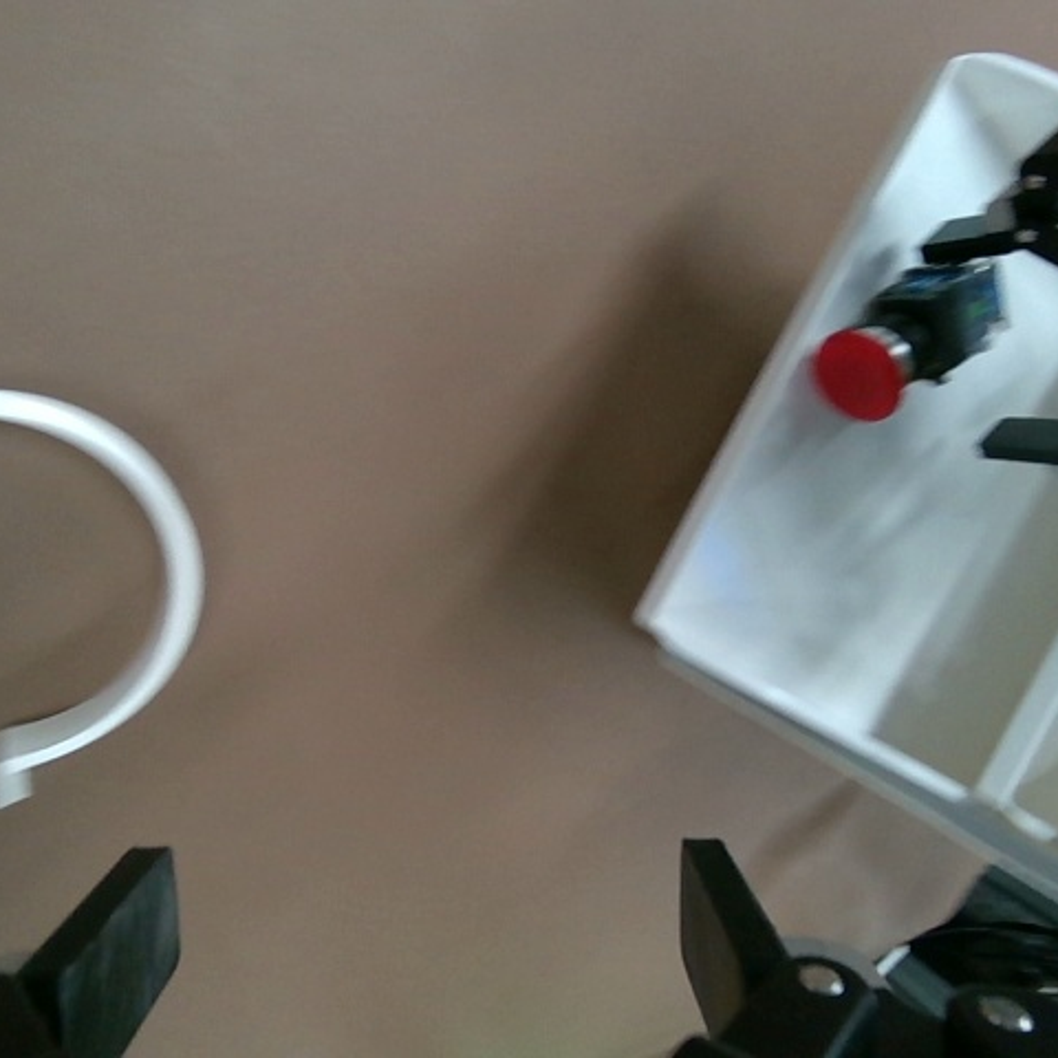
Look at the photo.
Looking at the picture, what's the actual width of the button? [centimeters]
4.2cm

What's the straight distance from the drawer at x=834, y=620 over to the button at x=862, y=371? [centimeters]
13.8cm

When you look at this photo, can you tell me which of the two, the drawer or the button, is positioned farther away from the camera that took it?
the drawer

